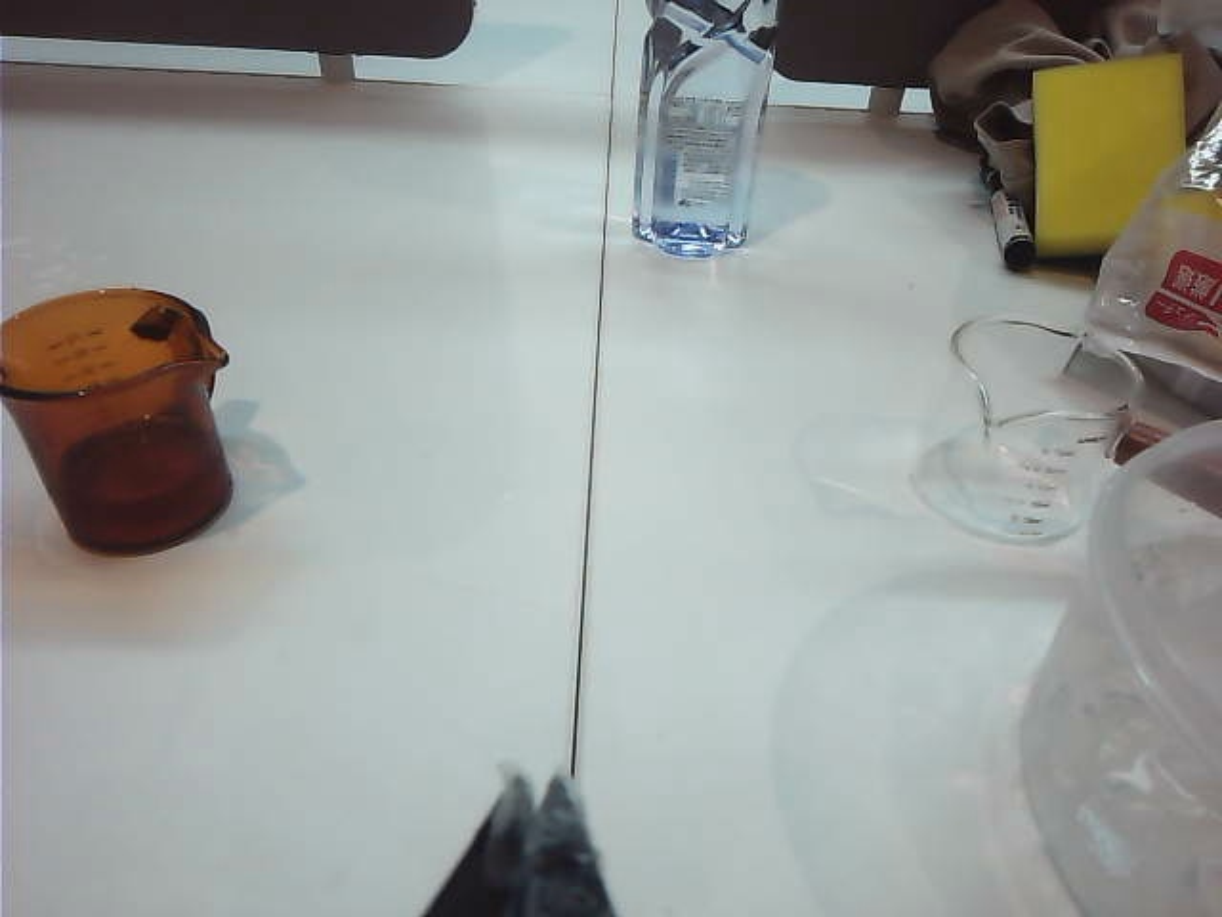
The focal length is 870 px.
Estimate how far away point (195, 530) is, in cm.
27.5
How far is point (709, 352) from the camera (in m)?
0.376
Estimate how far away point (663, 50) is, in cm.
39.6
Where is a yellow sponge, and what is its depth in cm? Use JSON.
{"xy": [1108, 144], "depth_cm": 44.2}
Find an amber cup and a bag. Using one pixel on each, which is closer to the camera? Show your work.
Amber cup: pixel (115, 419), depth ≈ 24.1 cm
Bag: pixel (1184, 287), depth ≈ 34.0 cm
Depths: 24.1 < 34.0
Closer to the camera: amber cup
